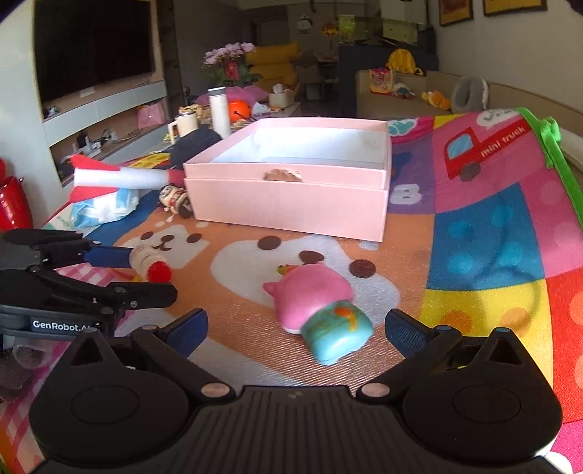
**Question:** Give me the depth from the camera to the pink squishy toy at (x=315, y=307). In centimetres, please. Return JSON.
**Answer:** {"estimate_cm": 15.1}

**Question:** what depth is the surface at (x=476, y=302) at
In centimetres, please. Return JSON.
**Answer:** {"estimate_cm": 15.8}

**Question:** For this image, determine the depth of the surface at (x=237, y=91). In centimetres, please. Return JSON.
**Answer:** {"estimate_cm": 120.1}

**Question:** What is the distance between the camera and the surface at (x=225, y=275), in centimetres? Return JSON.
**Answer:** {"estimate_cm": 21.9}

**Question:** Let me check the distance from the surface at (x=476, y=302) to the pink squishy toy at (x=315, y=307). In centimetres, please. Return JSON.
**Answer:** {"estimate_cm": 11.6}

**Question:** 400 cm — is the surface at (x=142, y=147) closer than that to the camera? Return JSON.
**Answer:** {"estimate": true}

